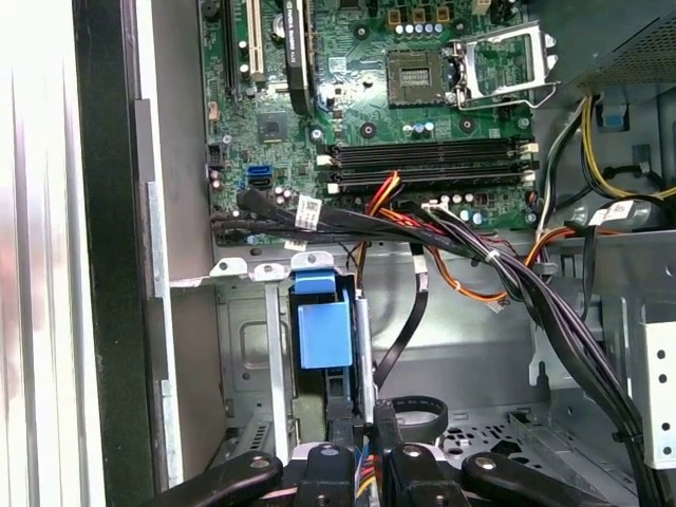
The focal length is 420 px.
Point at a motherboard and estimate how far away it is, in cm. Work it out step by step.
Location: (391, 95)
Edges: (205, 115), (530, 115)
Size in the image = 530 − 205 = 325 px
Actual size ≈ 24.4 cm
Distance = focal length × actual size / size in the image = 420 × 24.4 / 325 = 31.5 cm
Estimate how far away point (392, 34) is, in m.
0.313
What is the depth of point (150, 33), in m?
0.161
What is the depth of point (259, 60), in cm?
29.5
